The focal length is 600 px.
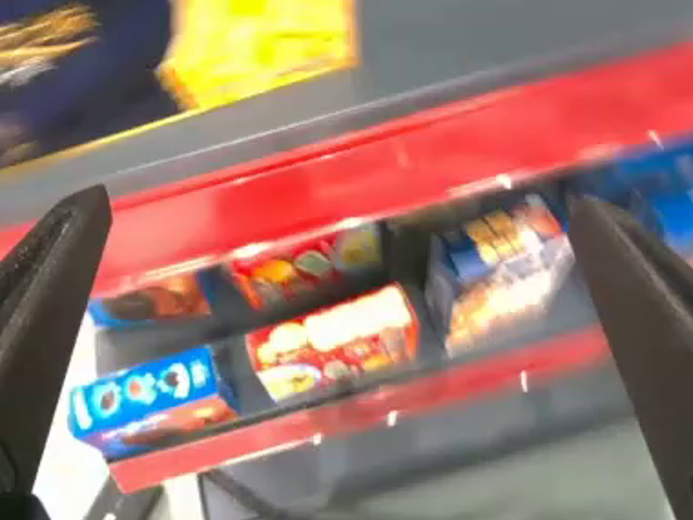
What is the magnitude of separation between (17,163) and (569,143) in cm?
22.2

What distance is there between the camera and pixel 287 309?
2.069 ft

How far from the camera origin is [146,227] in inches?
9.02

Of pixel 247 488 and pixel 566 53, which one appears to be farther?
pixel 247 488

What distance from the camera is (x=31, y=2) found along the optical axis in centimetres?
17.2

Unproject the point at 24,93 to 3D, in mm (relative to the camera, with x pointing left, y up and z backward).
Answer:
(111, 57, -198)

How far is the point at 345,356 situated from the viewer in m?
0.55

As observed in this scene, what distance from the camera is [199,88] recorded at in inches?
8.77

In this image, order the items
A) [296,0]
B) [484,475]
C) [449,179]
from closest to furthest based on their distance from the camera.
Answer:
[296,0], [449,179], [484,475]

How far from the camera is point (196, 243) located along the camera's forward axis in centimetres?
23.8

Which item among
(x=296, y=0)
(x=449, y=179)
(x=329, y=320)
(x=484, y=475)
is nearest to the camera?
(x=296, y=0)

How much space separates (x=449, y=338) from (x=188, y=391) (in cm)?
23.9

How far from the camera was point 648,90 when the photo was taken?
250 millimetres

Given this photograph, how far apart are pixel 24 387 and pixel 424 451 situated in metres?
0.91

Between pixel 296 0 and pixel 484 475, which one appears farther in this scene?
pixel 484 475

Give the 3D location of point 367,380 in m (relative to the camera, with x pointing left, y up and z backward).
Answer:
(-0.021, -0.115, -0.583)

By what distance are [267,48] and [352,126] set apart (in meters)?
0.04

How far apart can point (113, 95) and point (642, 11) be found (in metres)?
0.21

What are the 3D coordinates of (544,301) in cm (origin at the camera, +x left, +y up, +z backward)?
(-18.6, -3.9, -58.6)

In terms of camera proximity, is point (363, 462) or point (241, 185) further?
point (363, 462)

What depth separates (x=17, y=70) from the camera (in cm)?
19.0

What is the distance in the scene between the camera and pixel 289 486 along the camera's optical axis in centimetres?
93.8
